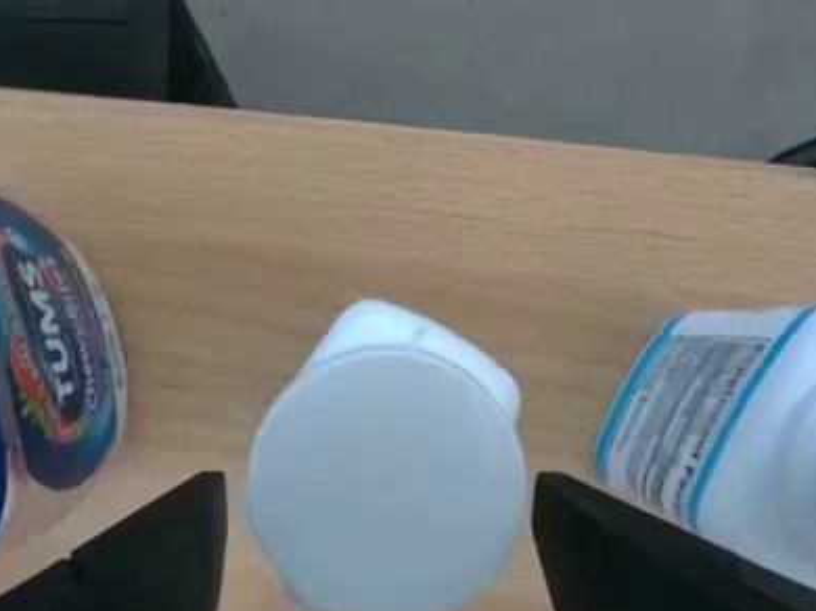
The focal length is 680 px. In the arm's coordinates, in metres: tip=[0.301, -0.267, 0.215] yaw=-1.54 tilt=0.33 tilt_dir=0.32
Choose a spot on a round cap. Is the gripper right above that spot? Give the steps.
Round cap: at (386, 482)
Going straight down, the gripper lands at: (389, 496)
Error right in the image ≈ -0.001 m
Error up in the image ≈ 0.006 m
Image right, in the arm's axes = (cos(yaw), sin(yaw)) = (cos(-1.54), sin(-1.54)) = (0.031, -1.000)
Image up, in the arm's axes = (-sin(yaw), cos(yaw)) = (1.000, 0.031)
Move = error right × image right + error up × image up = -0.001 × (0.031, -1.000) + 0.006 × (1.000, 0.031) = (0.006, 0.001) m
Target = tip + move = (0.301, -0.267) + (0.006, 0.001) = (0.307, -0.266) m
Distance to move = √(0.006² + 0.001²) = 0.006 m
Lined up (within 0.02 m)? 0.006 < 0.02, so yes
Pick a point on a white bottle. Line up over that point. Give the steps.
White bottle: at (800, 425)
Going straight down, the gripper lands at: (389, 496)
Error right in the image ≈ 0.062 m
Error up in the image ≈ 0.012 m
Image right, in the arm's axes = (cos(yaw), sin(yaw)) = (cos(-1.54), sin(-1.54)) = (0.031, -1.000)
Image up, in the arm's axes = (-sin(yaw), cos(yaw)) = (1.000, 0.031)
Move = error right × image right + error up × image up = 0.062 × (0.031, -1.000) + 0.012 × (1.000, 0.031) = (0.014, -0.062) m
Target = tip + move = (0.301, -0.267) + (0.014, -0.062) = (0.315, -0.329) m
Distance to move = √(0.014² + (-0.062)²) = 0.064 m
Lined up to begin with (within 0.02 m)? 0.064 ≥ 0.02, so no
